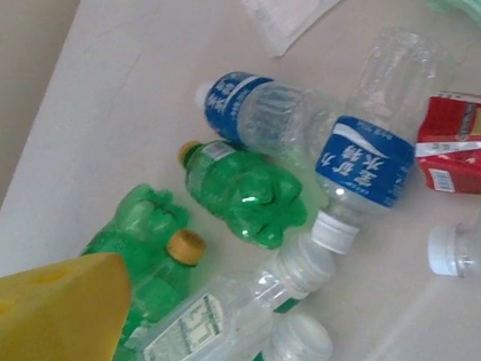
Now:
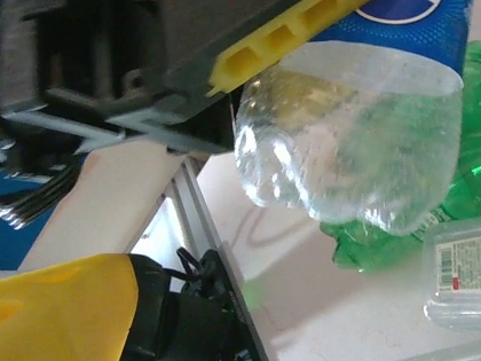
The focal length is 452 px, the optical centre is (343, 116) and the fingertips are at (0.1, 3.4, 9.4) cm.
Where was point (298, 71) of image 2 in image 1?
out of view
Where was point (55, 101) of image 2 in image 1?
out of view
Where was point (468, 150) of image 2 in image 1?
[162, 263]
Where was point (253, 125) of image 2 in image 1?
out of view
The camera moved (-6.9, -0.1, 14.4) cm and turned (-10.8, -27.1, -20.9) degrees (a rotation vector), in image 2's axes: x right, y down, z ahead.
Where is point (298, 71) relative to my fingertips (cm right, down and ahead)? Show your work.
In image 1: out of view, so can't triangulate
Depth ≈ 11.8 cm
Right of the camera = (x − centre x) × depth / focal length = (298 − 343) × 11.8 / 452 = -1.2 cm
Down from the camera = (y − centre y) × depth / focal length = (71 − 116) × 11.8 / 452 = -1.2 cm
From the fingertips = (right, down, depth) − fingertips = (-1.2, -1.2, 11.8) − (0.1, 3.4, 9.4) = (-1.3, -4.6, 2.4) cm
Between the fingers? no
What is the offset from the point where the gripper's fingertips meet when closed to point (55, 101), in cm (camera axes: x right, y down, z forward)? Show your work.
In image 1: out of view, so can't triangulate
Depth ≈ 10.6 cm
Right of the camera = (x − centre x) × depth / focal length = (55 − 343) × 10.6 / 452 = -6.8 cm
Down from the camera = (y − centre y) × depth / focal length = (101 − 116) × 10.6 / 452 = -0.4 cm
From the fingertips = (right, down, depth) − fingertips = (-6.8, -0.4, 10.6) − (0.1, 3.4, 9.4) = (-6.9, -3.8, 1.2) cm
Between the fingers? no
